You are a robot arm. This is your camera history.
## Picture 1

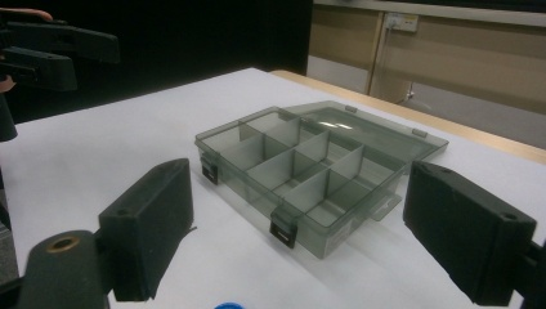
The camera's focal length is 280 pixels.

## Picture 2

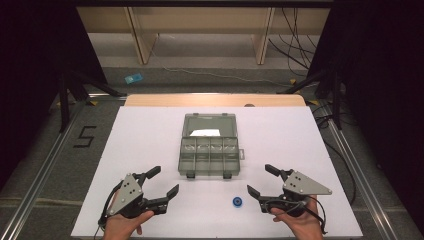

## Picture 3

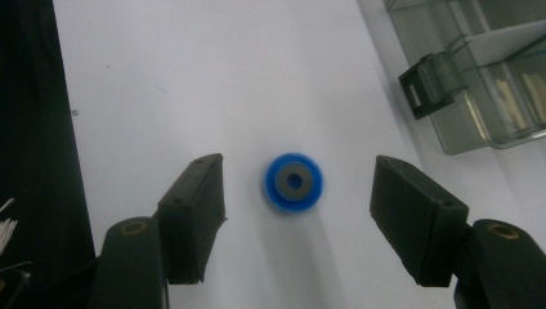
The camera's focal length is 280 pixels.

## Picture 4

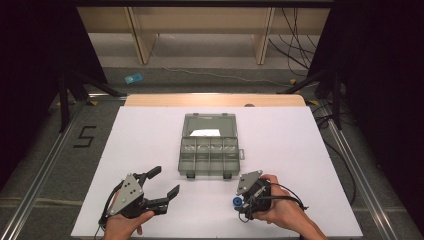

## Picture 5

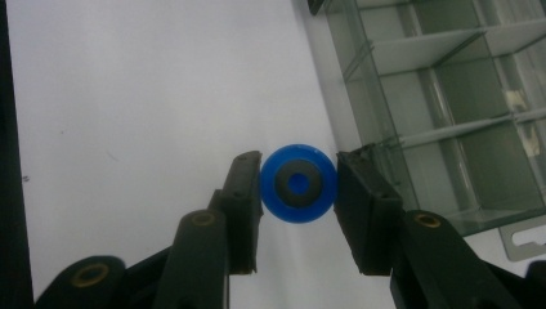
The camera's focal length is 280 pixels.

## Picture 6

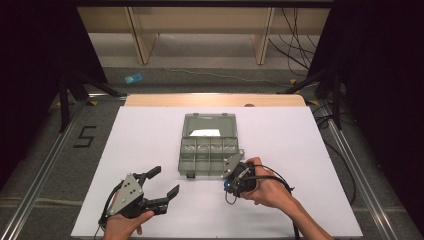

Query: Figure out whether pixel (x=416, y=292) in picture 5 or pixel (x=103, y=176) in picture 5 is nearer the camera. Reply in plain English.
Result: The nearer to the camera, of pixel (x=103, y=176) in picture 5 and pixel (x=416, y=292) in picture 5, is pixel (x=416, y=292) in picture 5.
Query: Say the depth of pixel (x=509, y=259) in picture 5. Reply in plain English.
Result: The camera depth at pixel (x=509, y=259) in picture 5 is 17.2 cm.
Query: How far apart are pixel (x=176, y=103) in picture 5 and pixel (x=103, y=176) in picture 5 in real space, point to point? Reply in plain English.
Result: The 3D distance between pixel (x=176, y=103) in picture 5 and pixel (x=103, y=176) in picture 5 comes to 5.5 cm.
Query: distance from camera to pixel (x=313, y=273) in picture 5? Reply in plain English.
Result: The range from the camera to pixel (x=313, y=273) in picture 5 is 15.5 cm.
